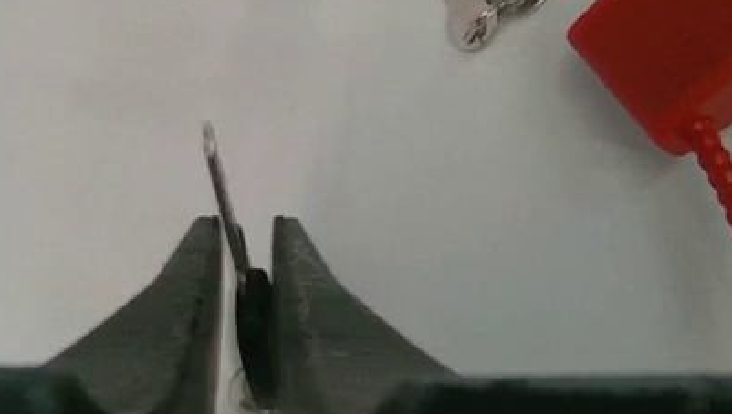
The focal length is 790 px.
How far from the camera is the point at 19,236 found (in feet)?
1.120

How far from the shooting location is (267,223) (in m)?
0.242

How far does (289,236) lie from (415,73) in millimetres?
93

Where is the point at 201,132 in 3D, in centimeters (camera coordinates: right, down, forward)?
(-5.7, -2.6, 26.4)

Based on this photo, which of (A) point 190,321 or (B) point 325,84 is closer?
(A) point 190,321

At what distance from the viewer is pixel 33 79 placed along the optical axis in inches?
13.52

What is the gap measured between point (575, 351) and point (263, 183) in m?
0.107

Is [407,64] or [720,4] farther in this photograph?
[407,64]

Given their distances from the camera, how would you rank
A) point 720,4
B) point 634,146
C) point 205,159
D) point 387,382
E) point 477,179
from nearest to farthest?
point 387,382 → point 720,4 → point 634,146 → point 477,179 → point 205,159

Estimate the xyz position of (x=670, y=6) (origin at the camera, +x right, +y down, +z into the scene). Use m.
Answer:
(0.056, -0.038, 0.152)

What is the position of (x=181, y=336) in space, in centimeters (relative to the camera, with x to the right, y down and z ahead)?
(-2.1, 1.5, 8.8)

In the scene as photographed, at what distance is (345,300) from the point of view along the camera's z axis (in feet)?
0.337

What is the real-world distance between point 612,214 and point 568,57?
3.7cm

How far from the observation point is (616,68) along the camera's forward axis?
0.157 metres

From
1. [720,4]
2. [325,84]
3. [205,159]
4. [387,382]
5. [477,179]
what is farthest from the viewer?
[205,159]

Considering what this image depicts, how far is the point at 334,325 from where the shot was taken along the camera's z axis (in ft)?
0.305

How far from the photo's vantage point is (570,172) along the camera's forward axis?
0.598ft

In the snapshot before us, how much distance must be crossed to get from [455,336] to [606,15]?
84mm

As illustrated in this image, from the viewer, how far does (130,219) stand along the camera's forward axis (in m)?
0.287

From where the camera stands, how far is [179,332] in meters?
0.089

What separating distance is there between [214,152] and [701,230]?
148 millimetres

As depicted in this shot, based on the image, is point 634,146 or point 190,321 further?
point 634,146

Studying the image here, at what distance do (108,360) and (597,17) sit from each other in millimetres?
121
